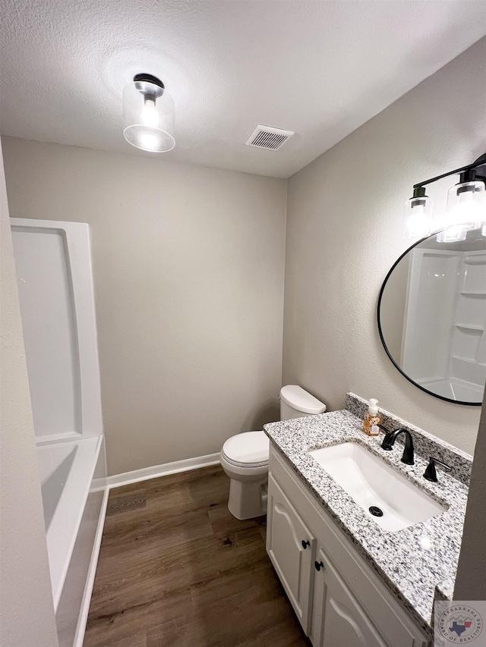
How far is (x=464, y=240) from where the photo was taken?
3.58 feet

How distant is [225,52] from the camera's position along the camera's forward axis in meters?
1.09

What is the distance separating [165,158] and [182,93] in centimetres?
69

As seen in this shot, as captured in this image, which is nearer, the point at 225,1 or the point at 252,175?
the point at 225,1

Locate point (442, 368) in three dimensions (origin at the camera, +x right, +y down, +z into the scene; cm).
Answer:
(87, 20, 118)

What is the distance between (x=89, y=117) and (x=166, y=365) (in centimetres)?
164

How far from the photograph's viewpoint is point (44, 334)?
73.4 inches

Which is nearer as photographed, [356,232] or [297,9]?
[297,9]

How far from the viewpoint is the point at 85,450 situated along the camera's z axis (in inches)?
72.6

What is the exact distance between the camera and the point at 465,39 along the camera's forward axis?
1.00 m

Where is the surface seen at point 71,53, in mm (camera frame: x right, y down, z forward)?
(-694, -1095, 1096)

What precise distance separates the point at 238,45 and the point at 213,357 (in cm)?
187

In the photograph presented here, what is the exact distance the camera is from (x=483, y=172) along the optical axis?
981mm

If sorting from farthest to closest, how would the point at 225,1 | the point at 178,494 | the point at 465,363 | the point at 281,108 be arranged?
the point at 178,494, the point at 281,108, the point at 465,363, the point at 225,1

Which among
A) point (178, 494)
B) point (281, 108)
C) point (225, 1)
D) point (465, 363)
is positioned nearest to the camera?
point (225, 1)

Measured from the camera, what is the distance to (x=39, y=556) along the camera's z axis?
668mm

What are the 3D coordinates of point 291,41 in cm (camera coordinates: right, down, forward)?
(18, -108, 103)

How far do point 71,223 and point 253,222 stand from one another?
4.31 feet

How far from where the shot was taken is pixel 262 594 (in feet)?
4.65

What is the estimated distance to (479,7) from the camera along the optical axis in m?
0.89

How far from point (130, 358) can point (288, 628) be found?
178 centimetres

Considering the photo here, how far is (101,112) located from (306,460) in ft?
6.69

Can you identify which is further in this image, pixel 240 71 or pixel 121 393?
pixel 121 393
